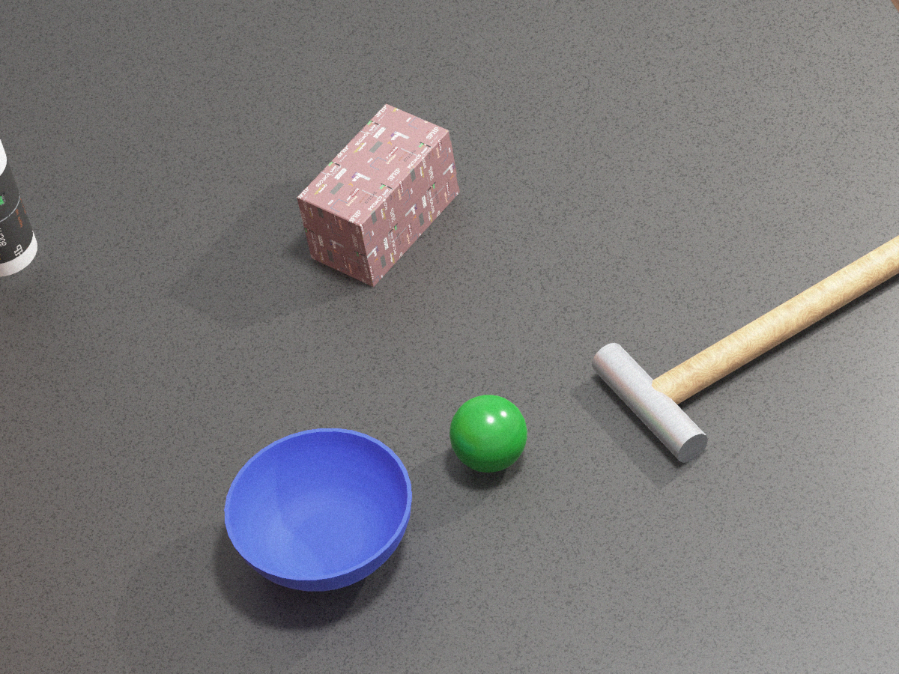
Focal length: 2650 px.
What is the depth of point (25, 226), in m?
2.124
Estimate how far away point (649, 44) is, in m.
2.220
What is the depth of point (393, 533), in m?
1.899
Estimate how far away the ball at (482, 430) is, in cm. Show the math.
Real size ≈ 5.6 cm
Opposite edges: (456, 412), (520, 455)
Apparent size = √((520 - 456)² + (455 - 412)²) = 77 px
Depth = focal length × real size / apparent size = 2650 × 5.6 / 77 = 192.7 cm
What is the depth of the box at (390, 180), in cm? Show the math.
Real size ≈ 14.4 cm
Opposite edges: (317, 261), (440, 126)
Apparent size = √((440 - 317)² + (261 - 126)²) = 183 px
Depth = focal length × real size / apparent size = 2650 × 14.4 / 183 = 208.5 cm
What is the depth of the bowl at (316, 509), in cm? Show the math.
Real size ≈ 13.2 cm
Opposite edges: (225, 509), (410, 509)
Apparent size = 410 - 225 = 185 px
Depth = focal length × real size / apparent size = 2650 × 13.2 / 185 = 189.1 cm
